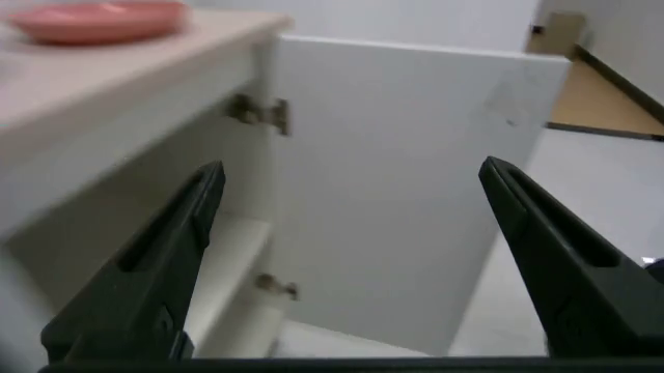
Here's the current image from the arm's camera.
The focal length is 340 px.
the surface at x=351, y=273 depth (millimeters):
729
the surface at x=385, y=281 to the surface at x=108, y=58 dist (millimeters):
623
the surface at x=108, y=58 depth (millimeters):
320
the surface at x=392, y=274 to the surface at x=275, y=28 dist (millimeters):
520
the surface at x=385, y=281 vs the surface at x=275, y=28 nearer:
surface at x=275, y=28
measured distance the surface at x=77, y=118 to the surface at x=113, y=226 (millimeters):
516
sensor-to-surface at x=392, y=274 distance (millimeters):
719
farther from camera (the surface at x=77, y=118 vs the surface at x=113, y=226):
surface at x=113, y=226
